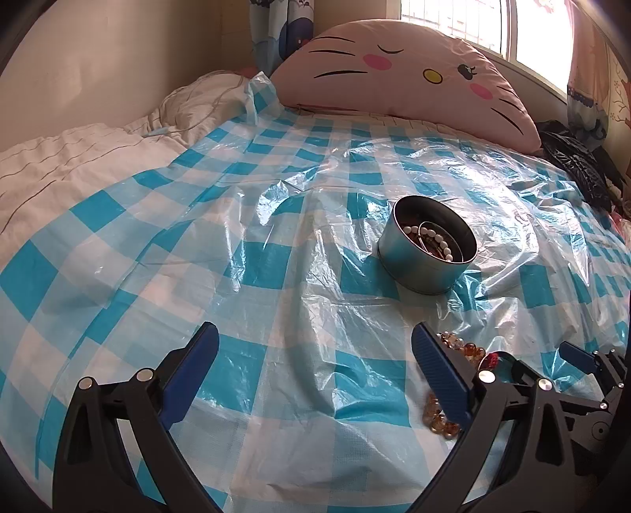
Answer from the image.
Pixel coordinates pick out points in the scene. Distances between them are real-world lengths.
d(the spot at pixel [302, 124], the spot at pixel [166, 299]) ... 650 millimeters
the spot at pixel [278, 271] rearward offset from the spot at pixel [281, 438] ... 116 millimeters
range to the spot at pixel [495, 120] ... 577 millimeters
farthest of the spot at pixel [166, 299] and the spot at pixel [294, 167] ... the spot at pixel [294, 167]
point-to-point distance the spot at pixel [104, 273]–the spot at pixel [294, 167] ... 337 millimeters
the spot at pixel [104, 273] range from camera ... 147 millimeters
the spot at pixel [495, 120] distance from the spot at pixel [281, 438] ... 1006 millimeters
